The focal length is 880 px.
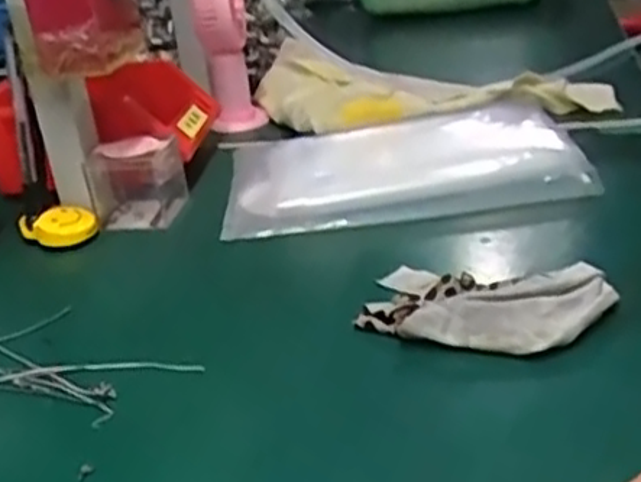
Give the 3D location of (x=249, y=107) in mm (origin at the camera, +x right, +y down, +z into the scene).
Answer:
(-70, -131, 865)

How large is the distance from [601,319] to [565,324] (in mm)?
29

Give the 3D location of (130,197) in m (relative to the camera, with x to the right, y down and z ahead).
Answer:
(-0.149, -0.034, 0.691)

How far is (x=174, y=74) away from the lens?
2.570 feet

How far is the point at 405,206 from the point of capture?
61.1 cm

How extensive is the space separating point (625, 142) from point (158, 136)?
0.370 m

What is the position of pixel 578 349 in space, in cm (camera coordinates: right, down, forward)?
(13.0, 5.5, 44.0)

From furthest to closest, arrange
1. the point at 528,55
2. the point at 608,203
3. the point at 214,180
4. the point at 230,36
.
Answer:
the point at 528,55
the point at 230,36
the point at 214,180
the point at 608,203

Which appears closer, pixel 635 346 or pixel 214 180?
pixel 635 346

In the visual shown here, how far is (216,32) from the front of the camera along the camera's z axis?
2.638ft

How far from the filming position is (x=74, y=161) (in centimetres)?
65.0

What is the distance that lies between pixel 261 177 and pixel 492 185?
185 mm

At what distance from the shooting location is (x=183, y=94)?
0.788 metres

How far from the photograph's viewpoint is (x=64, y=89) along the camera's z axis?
2.030 feet

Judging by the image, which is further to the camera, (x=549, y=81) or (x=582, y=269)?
(x=549, y=81)

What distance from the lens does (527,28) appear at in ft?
4.063

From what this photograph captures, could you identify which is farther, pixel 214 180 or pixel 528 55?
pixel 528 55

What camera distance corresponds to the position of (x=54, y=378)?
0.481 metres

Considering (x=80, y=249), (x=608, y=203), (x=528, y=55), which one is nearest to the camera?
(x=608, y=203)

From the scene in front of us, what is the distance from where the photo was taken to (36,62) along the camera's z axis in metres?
0.610

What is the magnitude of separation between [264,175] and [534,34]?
2.315 feet

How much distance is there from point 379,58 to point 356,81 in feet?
2.182

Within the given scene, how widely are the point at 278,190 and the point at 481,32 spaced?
2.341 feet
